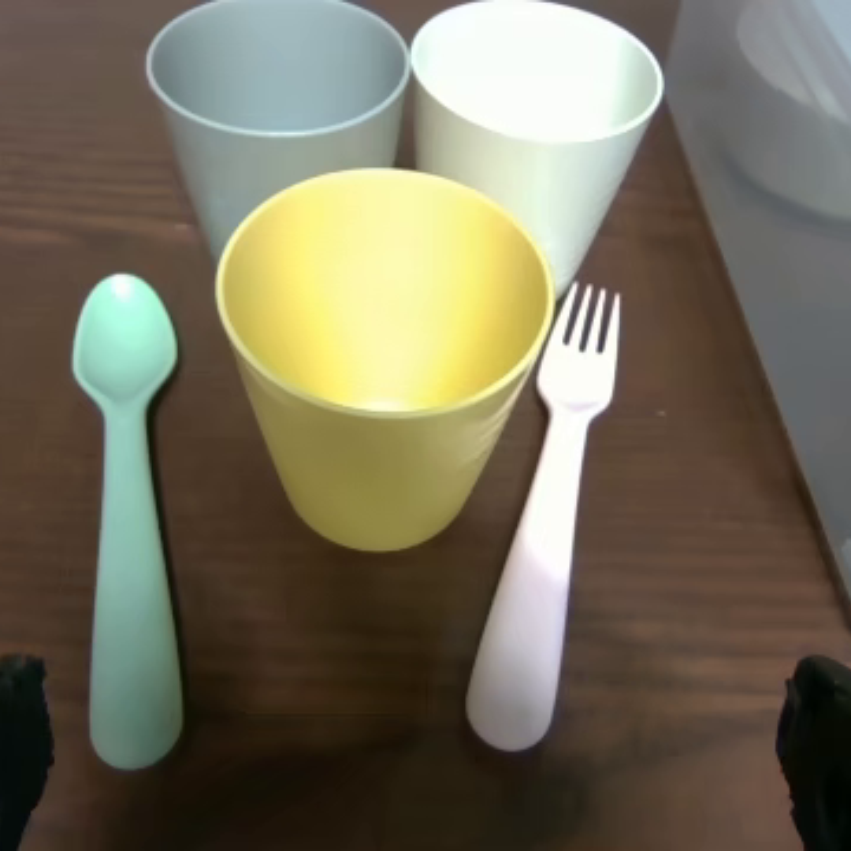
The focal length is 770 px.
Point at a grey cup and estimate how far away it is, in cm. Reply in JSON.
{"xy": [275, 72], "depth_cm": 25.1}
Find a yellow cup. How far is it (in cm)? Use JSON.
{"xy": [386, 275], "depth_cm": 20.8}
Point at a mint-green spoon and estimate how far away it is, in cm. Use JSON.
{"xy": [124, 339], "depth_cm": 24.9}
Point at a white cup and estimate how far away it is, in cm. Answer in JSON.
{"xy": [537, 93], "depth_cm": 26.0}
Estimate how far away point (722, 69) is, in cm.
28.9
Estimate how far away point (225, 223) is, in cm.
23.3
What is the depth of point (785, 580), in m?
0.23
